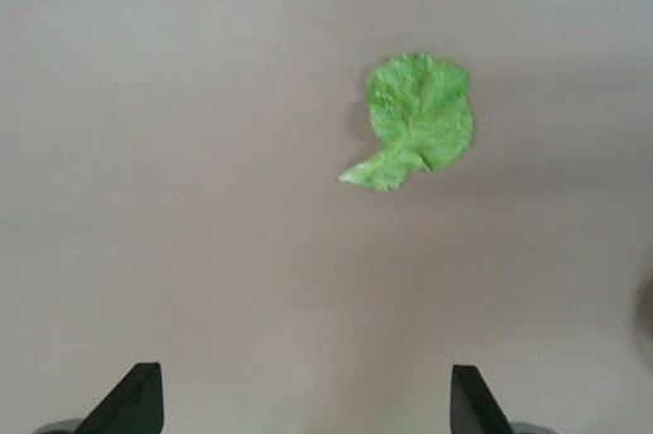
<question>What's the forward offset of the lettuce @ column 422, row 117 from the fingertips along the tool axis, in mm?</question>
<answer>366 millimetres</answer>
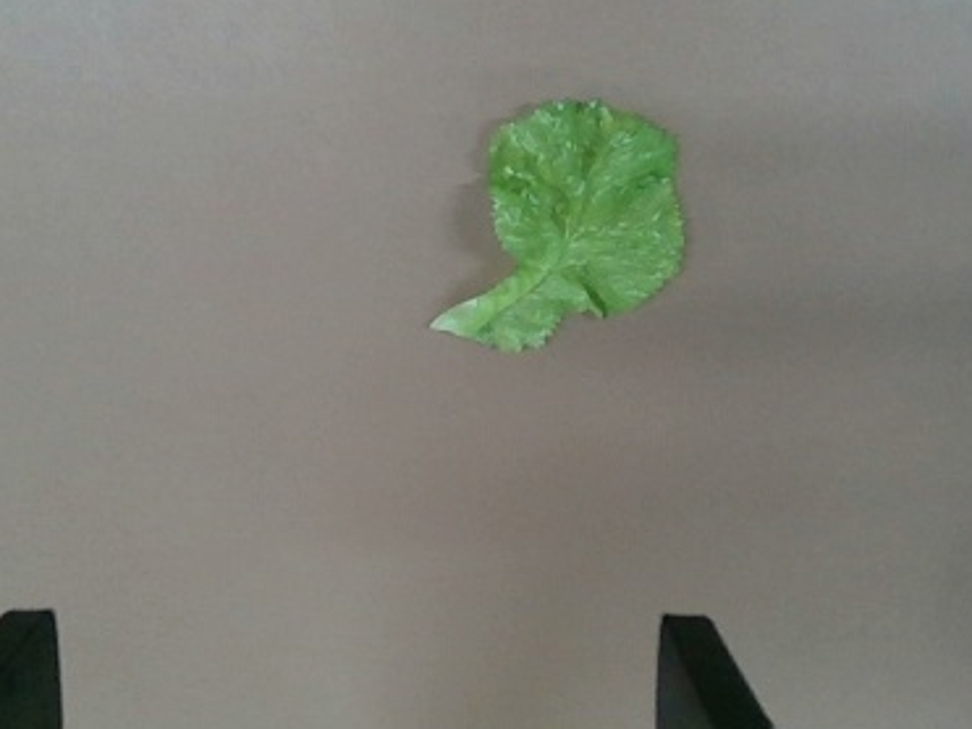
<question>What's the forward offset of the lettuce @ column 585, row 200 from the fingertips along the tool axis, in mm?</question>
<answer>420 millimetres</answer>
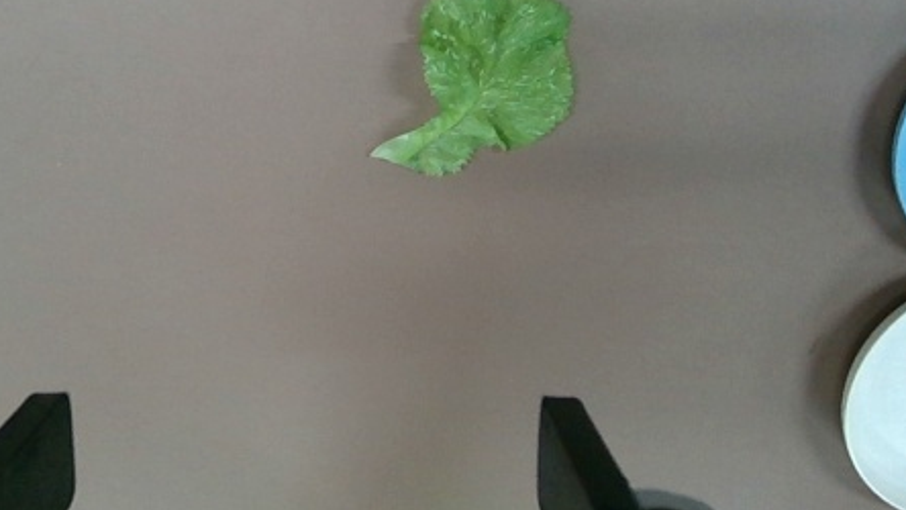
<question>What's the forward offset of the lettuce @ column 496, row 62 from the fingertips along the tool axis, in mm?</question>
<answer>414 millimetres</answer>
